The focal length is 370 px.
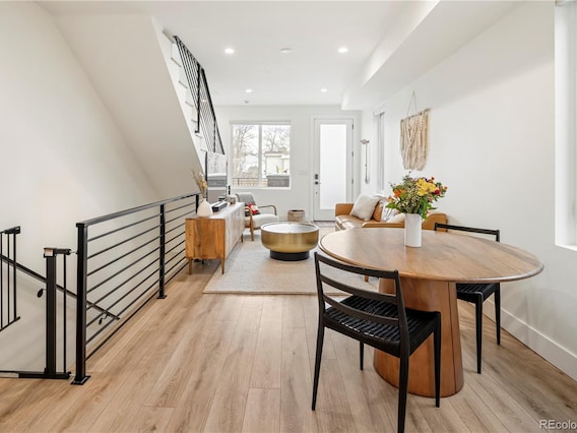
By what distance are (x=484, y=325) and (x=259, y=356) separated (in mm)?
1754

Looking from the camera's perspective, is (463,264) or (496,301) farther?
(496,301)

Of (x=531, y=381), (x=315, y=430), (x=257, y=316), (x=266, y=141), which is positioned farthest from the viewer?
(x=266, y=141)

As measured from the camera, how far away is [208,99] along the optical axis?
18.3 ft

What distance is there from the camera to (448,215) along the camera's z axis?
3.85m

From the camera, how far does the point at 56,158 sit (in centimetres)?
355

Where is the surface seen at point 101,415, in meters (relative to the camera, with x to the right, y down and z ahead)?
(-0.88, 0.93, 1.69)

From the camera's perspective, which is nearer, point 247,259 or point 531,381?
point 531,381

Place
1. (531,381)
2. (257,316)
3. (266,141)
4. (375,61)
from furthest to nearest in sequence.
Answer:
(266,141) → (375,61) → (257,316) → (531,381)

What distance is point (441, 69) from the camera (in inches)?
158

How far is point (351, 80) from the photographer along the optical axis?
6.04 metres

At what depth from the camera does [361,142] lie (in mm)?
8054

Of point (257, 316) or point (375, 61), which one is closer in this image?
point (257, 316)

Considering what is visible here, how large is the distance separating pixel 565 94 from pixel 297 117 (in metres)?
6.26

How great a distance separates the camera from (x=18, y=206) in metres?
3.06

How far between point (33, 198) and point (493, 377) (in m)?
3.77

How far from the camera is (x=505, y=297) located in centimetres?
279

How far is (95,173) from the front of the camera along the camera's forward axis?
4.18 m

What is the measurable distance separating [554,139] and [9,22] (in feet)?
13.5

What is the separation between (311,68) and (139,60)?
8.31 feet

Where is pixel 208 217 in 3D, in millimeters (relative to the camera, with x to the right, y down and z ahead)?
(-871, 5, 3971)

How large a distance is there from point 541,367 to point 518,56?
6.82 feet

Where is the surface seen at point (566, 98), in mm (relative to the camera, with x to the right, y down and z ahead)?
(1688, -720, 2267)
